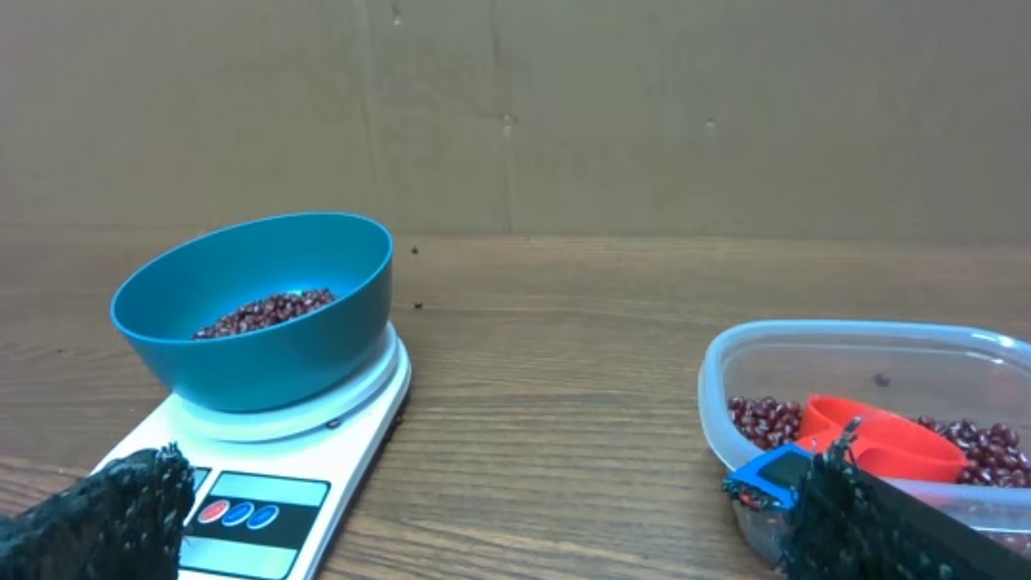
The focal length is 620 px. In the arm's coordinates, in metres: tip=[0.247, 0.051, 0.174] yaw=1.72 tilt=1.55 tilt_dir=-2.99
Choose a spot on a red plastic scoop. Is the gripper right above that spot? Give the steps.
Red plastic scoop: at (899, 450)
Where the gripper would land: below the picture
Offset right in the picture ≈ 0.170 m
Offset up in the picture ≈ 0.143 m
Picture right, in the arm's axes = (cos(yaw), sin(yaw)) = (cos(1.72), sin(1.72)) = (-0.149, 0.989)
Picture up, in the arm's axes = (-sin(yaw), cos(yaw)) = (-0.989, -0.149)
Move = offset right · picture right + offset up · picture up = 0.170 · (-0.149, 0.989) + 0.143 · (-0.989, -0.149) = (-0.167, 0.147) m
Goal = tip + move = (0.247, 0.051) + (-0.167, 0.147) = (0.080, 0.198) m
Length of the move = √((-0.167)² + 0.147²) = 0.222 m
Lined up (within 0.02 m)? 0.222 ≥ 0.02, so no
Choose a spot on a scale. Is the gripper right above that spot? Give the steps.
Scale: at (284, 460)
Where the gripper would land: below the picture
Offset right in the picture ≈ -0.133 m
Offset up in the picture ≈ 0.186 m
Picture right, in the arm's axes = (cos(yaw), sin(yaw)) = (cos(1.72), sin(1.72)) = (-0.149, 0.989)
Picture up, in the arm's axes = (-sin(yaw), cos(yaw)) = (-0.989, -0.149)
Move = offset right · picture right + offset up · picture up = -0.133 · (-0.149, 0.989) + 0.186 · (-0.989, -0.149) = (-0.164, -0.159) m
Goal = tip + move = (0.247, 0.051) + (-0.164, -0.159) = (0.083, -0.108) m
Length of the move = √((-0.164)² + (-0.159)²) = 0.228 m
Lined up (within 0.02 m)? 0.228 ≥ 0.02, so no
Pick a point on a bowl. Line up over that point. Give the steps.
Bowl: at (249, 372)
Where the gripper would land: below the picture
Offset right in the picture ≈ -0.141 m
Offset up in the picture ≈ 0.193 m
Picture right, in the arm's axes = (cos(yaw), sin(yaw)) = (cos(1.72), sin(1.72)) = (-0.149, 0.989)
Picture up, in the arm's axes = (-sin(yaw), cos(yaw)) = (-0.989, -0.149)
Move = offset right · picture right + offset up · picture up = -0.141 · (-0.149, 0.989) + 0.193 · (-0.989, -0.149) = (-0.170, -0.168) m
Goal = tip + move = (0.247, 0.051) + (-0.170, -0.168) = (0.077, -0.117) m
Length of the move = √((-0.170)² + (-0.168)²) = 0.239 m
Lined up already (within 0.02 m)? 0.239 ≥ 0.02, so no
